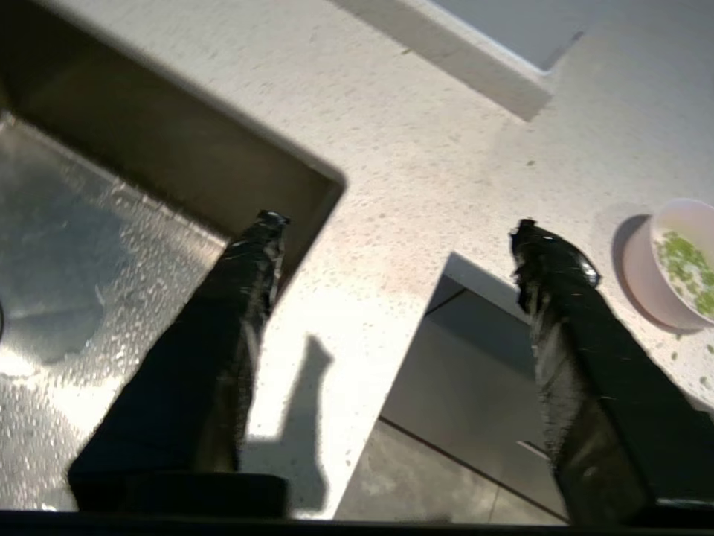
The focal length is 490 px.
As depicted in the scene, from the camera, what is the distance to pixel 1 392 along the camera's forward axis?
18.28 inches

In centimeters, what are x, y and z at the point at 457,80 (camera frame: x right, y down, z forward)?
(10.0, -18.6, 48.5)

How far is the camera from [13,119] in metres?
0.548

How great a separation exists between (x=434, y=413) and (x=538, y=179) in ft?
1.647

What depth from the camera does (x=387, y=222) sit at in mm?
399

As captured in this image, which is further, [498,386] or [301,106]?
[498,386]

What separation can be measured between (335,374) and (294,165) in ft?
0.601

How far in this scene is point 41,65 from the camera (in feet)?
1.488

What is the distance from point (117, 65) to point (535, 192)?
0.391 metres

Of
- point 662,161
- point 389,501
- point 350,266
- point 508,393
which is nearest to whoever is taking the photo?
point 350,266

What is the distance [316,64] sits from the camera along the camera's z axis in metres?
0.440

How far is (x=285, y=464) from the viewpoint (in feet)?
1.009

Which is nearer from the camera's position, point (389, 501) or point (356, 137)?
point (356, 137)

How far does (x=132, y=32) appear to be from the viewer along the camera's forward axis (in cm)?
39.7

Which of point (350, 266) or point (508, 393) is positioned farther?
point (508, 393)

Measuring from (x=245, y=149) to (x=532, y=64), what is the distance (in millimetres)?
273

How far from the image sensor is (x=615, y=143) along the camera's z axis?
0.523 meters

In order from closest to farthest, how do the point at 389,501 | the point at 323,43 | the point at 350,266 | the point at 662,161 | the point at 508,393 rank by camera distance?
the point at 350,266
the point at 323,43
the point at 662,161
the point at 508,393
the point at 389,501

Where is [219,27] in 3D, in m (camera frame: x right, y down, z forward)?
(-0.120, -0.211, 0.424)

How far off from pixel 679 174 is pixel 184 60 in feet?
1.701

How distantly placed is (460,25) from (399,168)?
0.484ft

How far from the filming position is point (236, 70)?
16.23 inches

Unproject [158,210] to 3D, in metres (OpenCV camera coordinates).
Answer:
(-0.233, -0.068, 0.563)
